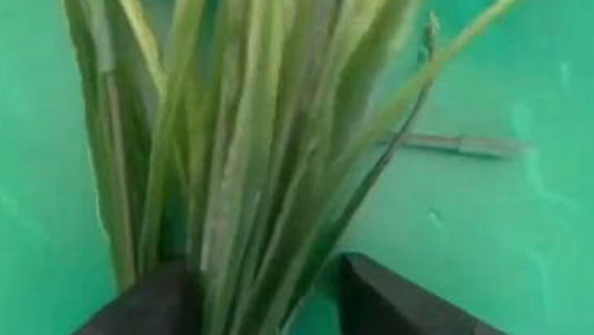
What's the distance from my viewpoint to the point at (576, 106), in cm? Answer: 12.3cm
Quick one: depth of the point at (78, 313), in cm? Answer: 10.1cm
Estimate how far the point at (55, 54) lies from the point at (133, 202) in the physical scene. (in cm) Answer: 3.7cm
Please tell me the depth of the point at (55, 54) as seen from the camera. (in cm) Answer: 10.6cm
